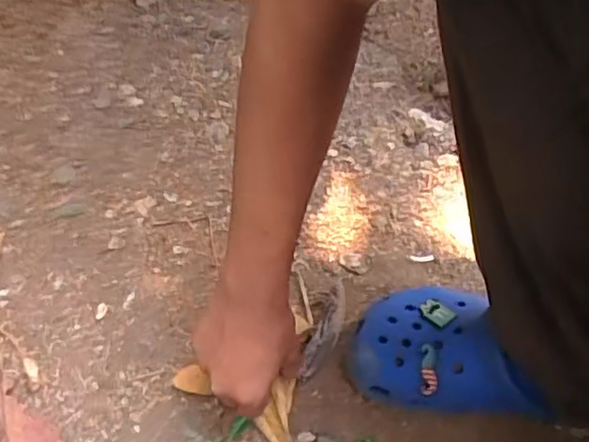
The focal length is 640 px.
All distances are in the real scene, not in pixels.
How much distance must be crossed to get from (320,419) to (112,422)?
17.9 centimetres

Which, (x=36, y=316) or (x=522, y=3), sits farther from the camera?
(x=36, y=316)

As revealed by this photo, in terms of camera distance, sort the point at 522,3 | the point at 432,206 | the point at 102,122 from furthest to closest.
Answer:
the point at 102,122 > the point at 432,206 > the point at 522,3

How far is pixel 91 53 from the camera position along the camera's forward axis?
0.877m

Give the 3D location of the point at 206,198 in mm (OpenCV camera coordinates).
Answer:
(-94, -25, 691)

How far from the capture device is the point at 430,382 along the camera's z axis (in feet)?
1.693

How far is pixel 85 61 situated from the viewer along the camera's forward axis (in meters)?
0.863

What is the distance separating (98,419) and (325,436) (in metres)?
0.197

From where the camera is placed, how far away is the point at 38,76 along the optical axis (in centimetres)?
85.0

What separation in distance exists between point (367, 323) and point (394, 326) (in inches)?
0.89

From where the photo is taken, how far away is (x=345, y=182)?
27.43 inches

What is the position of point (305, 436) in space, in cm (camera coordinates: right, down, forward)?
(0.9, 17.8, 53.2)

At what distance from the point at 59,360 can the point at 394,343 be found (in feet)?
0.994

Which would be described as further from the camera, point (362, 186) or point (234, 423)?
point (362, 186)

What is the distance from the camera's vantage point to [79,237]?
667 millimetres

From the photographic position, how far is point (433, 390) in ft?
1.688

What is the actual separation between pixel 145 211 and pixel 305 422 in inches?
11.08

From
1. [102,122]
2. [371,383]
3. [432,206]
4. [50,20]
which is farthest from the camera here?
[50,20]

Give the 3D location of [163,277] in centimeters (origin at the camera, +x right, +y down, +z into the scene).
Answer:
(-12.9, 5.6, 63.5)

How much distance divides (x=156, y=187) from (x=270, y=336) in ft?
1.028

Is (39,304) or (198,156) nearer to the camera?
(39,304)

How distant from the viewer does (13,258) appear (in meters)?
0.659

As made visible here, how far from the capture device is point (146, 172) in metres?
0.724
